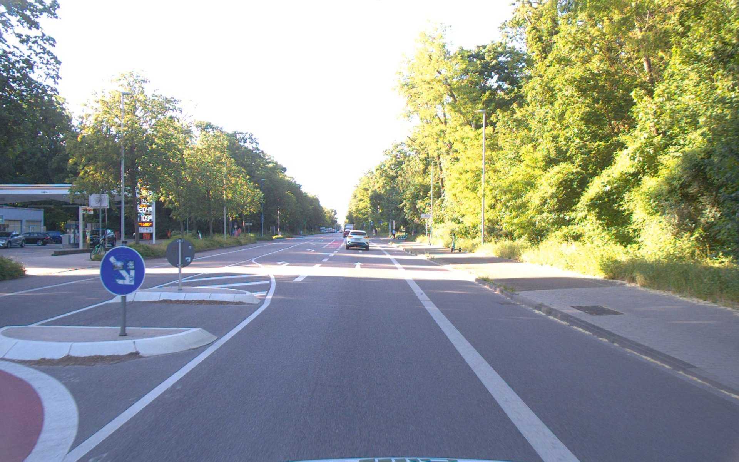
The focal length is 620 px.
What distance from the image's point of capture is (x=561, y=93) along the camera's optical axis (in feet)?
97.2

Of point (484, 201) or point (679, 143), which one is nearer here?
point (679, 143)

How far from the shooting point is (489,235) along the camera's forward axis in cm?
4064

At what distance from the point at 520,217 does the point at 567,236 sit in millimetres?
5927

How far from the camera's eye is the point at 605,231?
21.5 meters

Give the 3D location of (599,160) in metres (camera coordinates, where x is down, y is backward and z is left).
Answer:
(-3.01, -29.35, -10.57)

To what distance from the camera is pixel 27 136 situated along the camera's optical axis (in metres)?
16.2

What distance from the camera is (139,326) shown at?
9654 mm

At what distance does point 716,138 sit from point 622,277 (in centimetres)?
469

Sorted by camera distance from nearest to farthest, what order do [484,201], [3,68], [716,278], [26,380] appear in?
1. [26,380]
2. [716,278]
3. [3,68]
4. [484,201]

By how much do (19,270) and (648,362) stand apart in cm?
2101

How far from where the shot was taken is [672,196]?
17717mm

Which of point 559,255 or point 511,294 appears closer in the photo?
point 511,294

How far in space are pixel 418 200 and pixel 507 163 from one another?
41476 millimetres

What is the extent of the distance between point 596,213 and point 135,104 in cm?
2509

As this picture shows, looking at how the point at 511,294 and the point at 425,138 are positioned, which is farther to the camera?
the point at 425,138

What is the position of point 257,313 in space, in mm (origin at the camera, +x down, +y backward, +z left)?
(1498, -11351, 2154)

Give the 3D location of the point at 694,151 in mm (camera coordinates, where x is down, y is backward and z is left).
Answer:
(-1989, -17189, -8817)

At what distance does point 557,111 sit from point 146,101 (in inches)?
945

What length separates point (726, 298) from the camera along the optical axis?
1183 centimetres

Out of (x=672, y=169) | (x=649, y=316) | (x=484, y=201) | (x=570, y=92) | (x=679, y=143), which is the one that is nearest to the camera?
(x=649, y=316)

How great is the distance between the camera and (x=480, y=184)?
39.6m

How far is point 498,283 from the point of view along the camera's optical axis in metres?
17.5
